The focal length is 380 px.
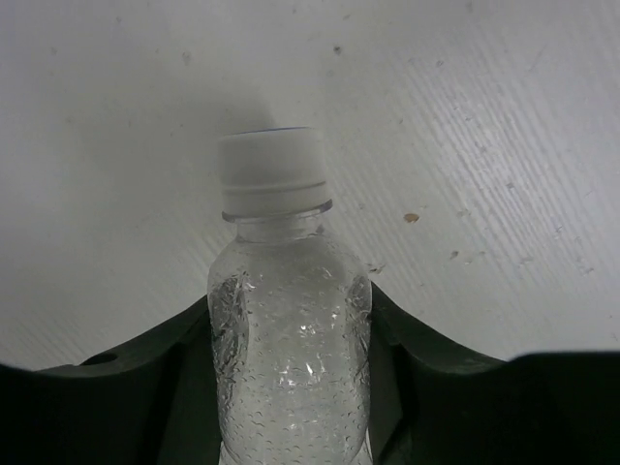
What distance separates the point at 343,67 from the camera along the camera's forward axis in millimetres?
138

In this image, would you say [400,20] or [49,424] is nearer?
[49,424]

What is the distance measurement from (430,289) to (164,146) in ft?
0.402

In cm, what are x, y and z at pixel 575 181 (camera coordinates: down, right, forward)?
(-2.1, 10.2, 14.7)

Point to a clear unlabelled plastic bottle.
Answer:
(290, 328)

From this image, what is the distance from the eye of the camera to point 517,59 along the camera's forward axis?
13.5cm

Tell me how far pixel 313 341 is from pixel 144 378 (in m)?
0.050

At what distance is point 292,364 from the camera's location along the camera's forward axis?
0.336ft

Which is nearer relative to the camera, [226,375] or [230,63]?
[226,375]

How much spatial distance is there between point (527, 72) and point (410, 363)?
12.2 centimetres

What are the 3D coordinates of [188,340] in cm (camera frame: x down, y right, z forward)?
(2.4, -2.8, 8.7)

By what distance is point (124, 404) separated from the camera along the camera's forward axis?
2.16 inches

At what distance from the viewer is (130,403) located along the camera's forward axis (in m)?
0.057

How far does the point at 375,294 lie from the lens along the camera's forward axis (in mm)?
118

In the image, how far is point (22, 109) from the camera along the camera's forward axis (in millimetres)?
147

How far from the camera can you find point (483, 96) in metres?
0.138

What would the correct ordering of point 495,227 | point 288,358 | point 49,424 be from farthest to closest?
point 495,227, point 288,358, point 49,424
